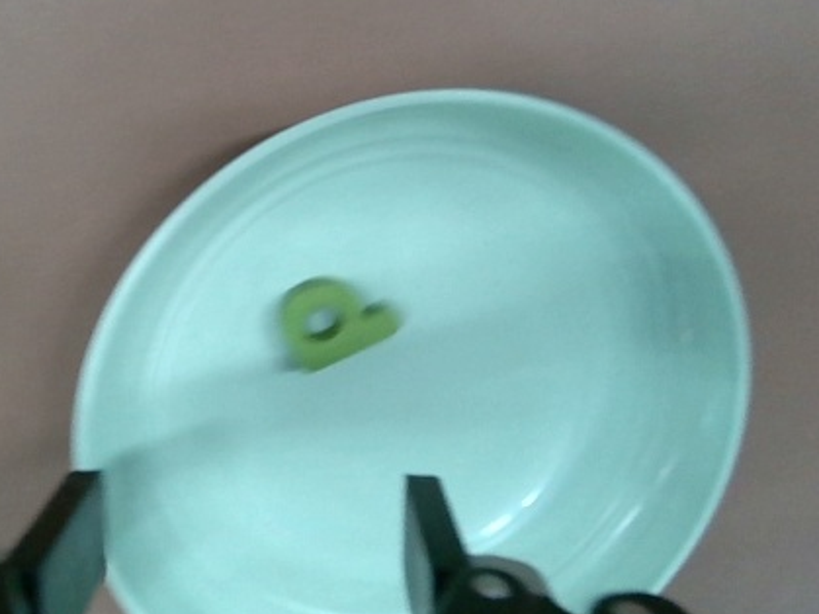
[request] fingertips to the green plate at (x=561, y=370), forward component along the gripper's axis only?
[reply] 3.0 in
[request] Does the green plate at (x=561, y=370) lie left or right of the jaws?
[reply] right
